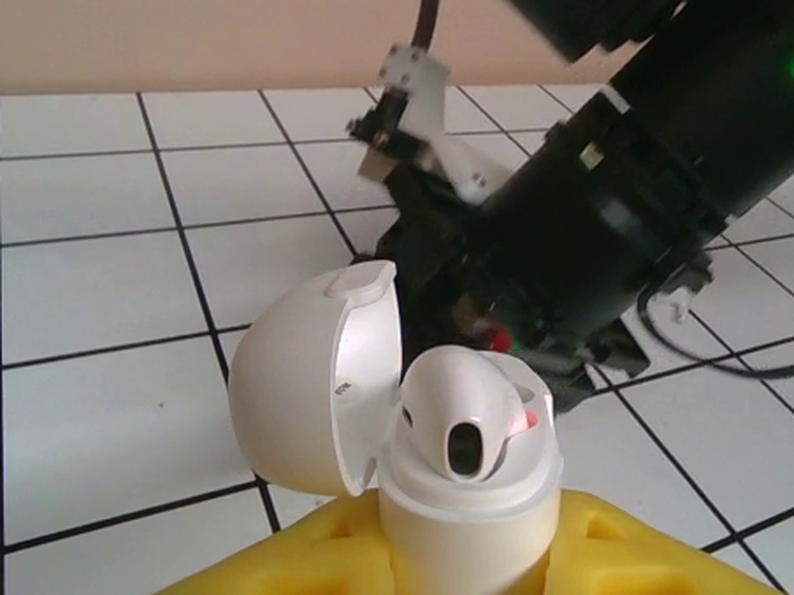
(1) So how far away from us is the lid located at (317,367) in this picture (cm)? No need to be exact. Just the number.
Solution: 7
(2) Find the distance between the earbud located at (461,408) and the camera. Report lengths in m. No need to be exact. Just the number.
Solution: 0.07
